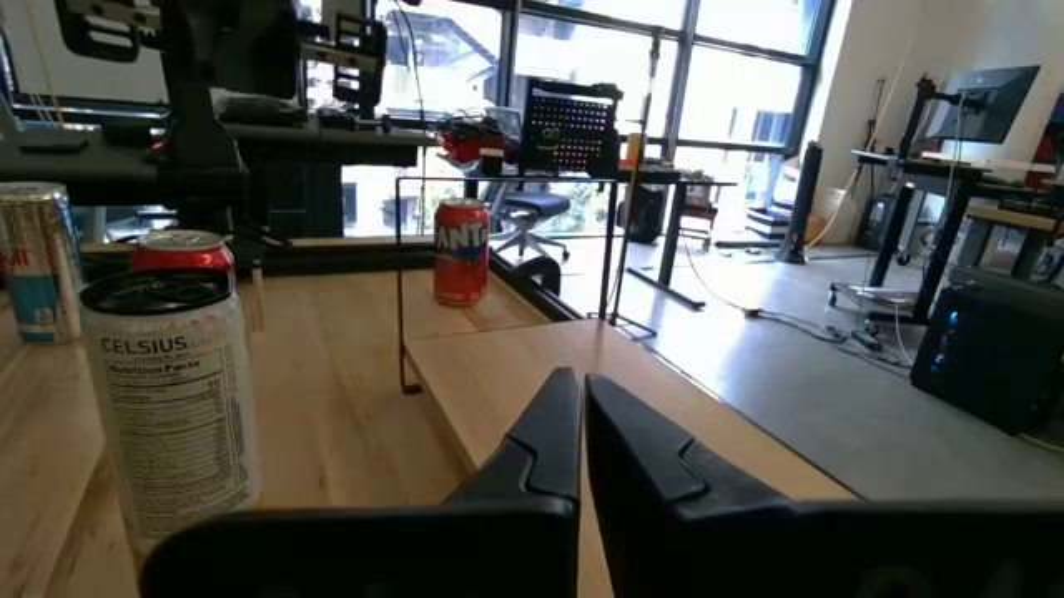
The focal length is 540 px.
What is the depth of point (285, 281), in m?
0.679
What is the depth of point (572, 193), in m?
3.950
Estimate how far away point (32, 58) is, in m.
2.390
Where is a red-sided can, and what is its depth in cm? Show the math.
Pixel: (459, 281)
Opposite edges: (461, 200), (461, 304)
Apparent size = 304 - 200 = 104 px
Actual size ~ 12.4 cm
Distance from the camera = focal length * actual size / apparent size = 540 * 12.4 / 104 = 64.4 cm
